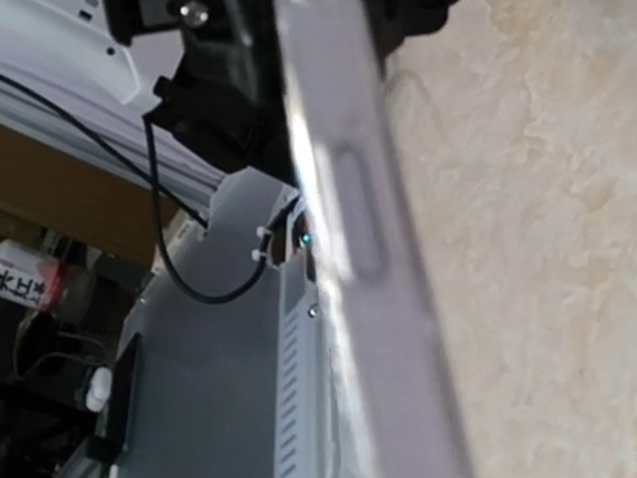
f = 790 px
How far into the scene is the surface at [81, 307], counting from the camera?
1.040 meters
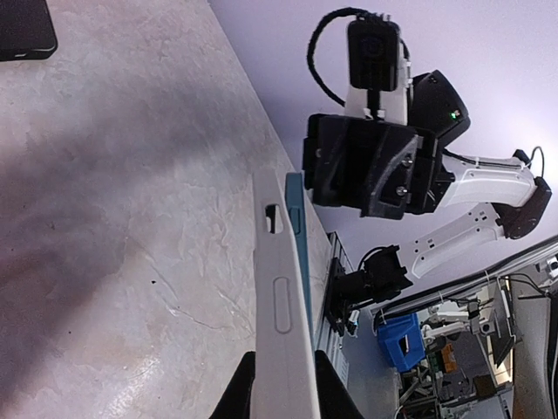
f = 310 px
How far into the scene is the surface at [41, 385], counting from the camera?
0.104 meters
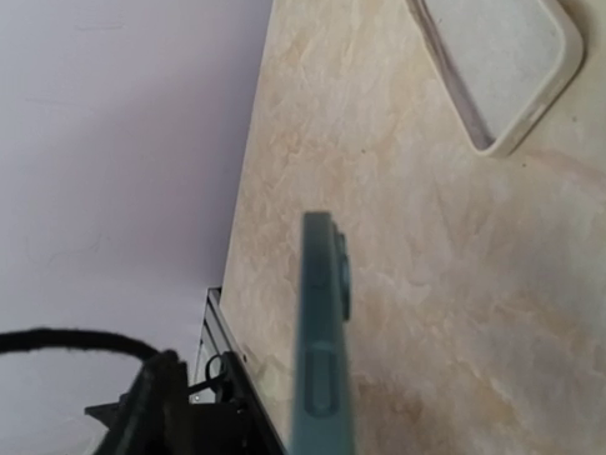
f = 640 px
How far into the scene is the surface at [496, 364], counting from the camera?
0.285 meters
